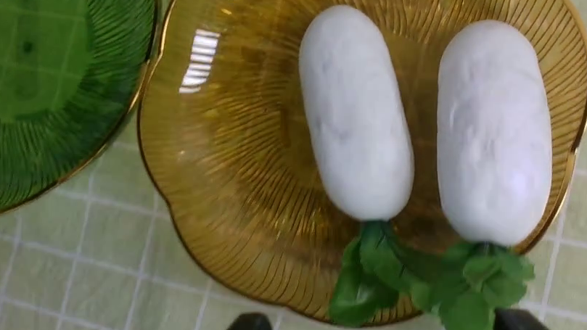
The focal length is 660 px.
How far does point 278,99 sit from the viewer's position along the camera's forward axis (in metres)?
0.414

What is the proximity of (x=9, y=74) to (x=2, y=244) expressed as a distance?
119mm

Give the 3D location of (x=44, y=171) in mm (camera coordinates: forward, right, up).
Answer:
(449, -161, -5)

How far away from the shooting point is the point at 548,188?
0.306m

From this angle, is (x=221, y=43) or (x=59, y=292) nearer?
(x=221, y=43)

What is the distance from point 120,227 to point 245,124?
4.17 inches

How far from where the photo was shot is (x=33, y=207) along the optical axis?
1.519ft

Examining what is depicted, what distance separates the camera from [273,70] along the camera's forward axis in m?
0.418

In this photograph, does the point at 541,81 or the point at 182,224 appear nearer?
the point at 541,81

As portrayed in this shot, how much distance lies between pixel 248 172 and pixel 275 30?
0.294ft

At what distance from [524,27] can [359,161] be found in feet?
0.384

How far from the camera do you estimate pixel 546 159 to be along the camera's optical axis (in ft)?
0.996

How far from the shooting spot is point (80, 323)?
1.437ft

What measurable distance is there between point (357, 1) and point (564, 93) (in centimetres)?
13.7

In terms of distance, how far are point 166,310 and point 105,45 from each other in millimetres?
183

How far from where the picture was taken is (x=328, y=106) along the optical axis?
346 millimetres

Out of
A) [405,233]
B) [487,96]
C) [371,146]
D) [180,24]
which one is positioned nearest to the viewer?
[487,96]

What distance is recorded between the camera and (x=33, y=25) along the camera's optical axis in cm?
48.6

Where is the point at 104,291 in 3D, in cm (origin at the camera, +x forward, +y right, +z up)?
(43.5, -12.1, -8.1)

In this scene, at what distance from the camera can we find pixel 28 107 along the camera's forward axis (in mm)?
477

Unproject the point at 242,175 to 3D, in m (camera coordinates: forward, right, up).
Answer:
(0.411, -0.031, -0.007)

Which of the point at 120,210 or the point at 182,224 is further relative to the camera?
the point at 120,210

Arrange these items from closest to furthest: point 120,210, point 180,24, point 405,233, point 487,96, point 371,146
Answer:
point 487,96, point 371,146, point 405,233, point 180,24, point 120,210
